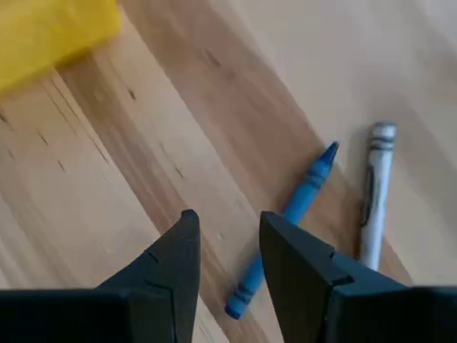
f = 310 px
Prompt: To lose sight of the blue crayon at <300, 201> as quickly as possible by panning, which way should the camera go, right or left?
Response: left

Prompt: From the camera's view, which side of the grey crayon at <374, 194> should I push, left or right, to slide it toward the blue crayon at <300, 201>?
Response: right

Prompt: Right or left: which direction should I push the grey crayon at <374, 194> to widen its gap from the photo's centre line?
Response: right

